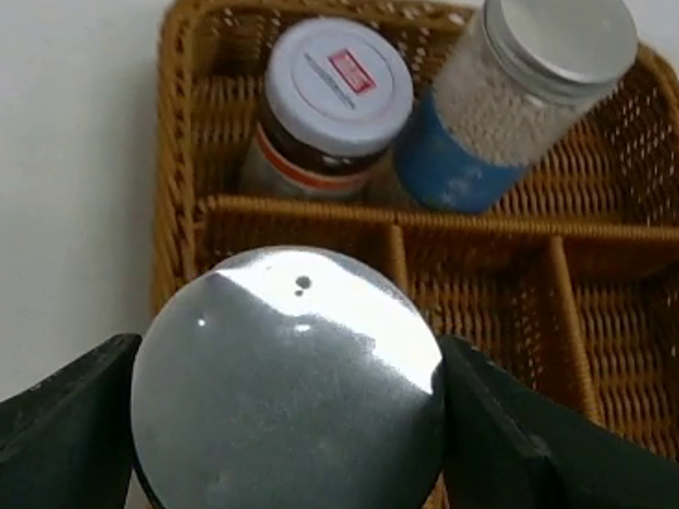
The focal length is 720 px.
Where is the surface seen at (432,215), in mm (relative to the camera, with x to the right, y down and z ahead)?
(42, -18, 333)

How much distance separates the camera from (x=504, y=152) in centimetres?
30.0

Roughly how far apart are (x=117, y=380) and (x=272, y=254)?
3.6cm

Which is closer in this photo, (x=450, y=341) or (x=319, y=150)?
(x=450, y=341)

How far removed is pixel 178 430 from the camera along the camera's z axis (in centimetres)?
11.4

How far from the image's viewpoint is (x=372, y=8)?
1.236ft

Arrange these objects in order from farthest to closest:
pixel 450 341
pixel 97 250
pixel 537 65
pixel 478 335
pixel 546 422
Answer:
1. pixel 478 335
2. pixel 97 250
3. pixel 537 65
4. pixel 450 341
5. pixel 546 422

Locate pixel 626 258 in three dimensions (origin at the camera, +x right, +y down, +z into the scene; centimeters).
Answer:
(15.2, 0.2, 38.7)

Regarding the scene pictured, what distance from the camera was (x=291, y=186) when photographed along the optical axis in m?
0.319

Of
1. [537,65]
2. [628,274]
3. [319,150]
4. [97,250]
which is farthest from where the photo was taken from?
[628,274]

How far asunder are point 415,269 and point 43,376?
0.613 feet

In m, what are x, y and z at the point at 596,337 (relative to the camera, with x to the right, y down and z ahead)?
(0.140, 0.046, 0.398)

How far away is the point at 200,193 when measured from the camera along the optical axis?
1.200 ft

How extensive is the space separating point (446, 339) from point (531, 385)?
9.55 inches

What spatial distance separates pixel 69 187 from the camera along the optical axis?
35.3 cm

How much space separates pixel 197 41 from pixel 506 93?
15.5 centimetres

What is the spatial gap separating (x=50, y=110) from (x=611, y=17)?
10.51 inches

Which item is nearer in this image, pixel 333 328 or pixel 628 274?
pixel 333 328

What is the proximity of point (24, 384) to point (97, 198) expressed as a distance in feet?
0.319

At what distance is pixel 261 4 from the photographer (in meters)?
0.356

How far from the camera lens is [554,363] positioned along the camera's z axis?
348 mm

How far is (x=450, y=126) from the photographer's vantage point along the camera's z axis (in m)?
0.304

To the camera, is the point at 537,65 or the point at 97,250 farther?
the point at 97,250
